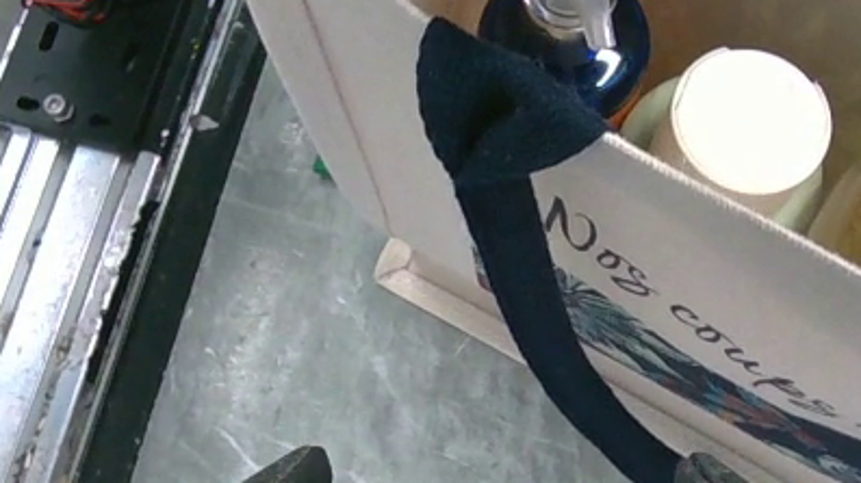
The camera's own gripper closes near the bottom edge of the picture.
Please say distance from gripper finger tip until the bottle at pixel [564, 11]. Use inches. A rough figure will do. Roughly 6 in.
